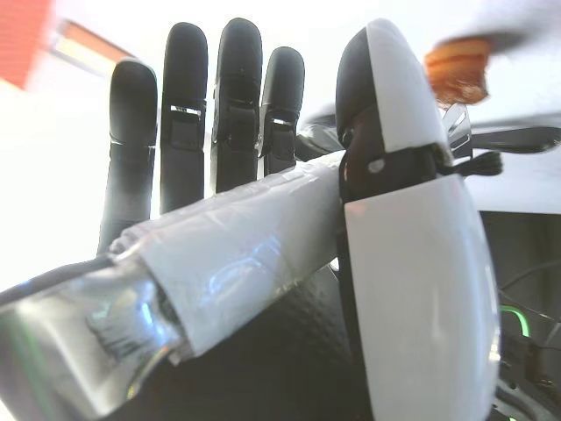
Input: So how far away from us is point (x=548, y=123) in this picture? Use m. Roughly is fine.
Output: About 0.22 m.
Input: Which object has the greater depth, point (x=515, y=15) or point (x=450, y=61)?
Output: Point (x=450, y=61).
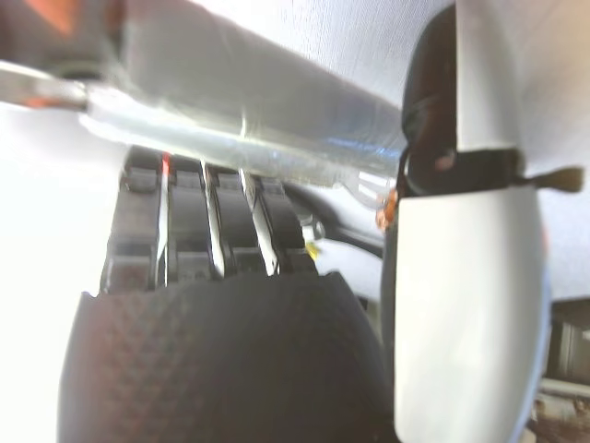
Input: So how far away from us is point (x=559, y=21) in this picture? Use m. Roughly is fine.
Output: About 0.11 m.
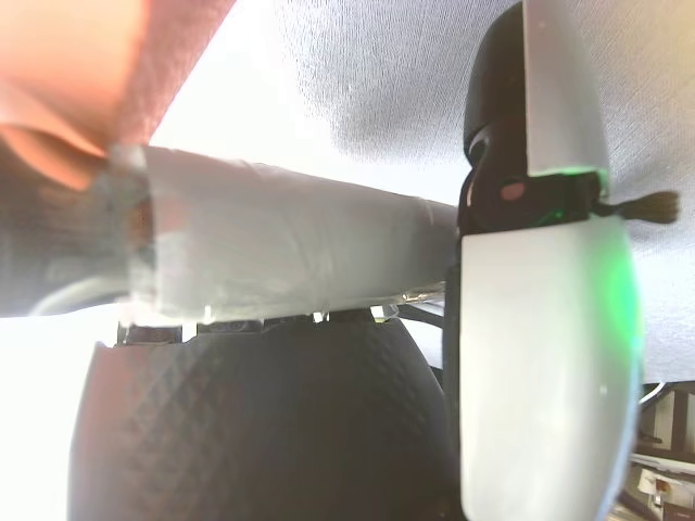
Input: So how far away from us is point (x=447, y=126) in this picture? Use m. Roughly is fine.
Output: About 0.14 m.
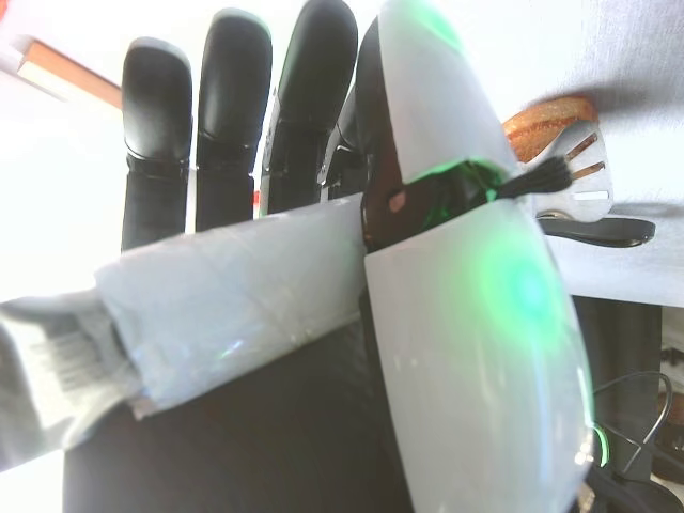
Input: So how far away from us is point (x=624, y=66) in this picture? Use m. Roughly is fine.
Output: About 0.12 m.
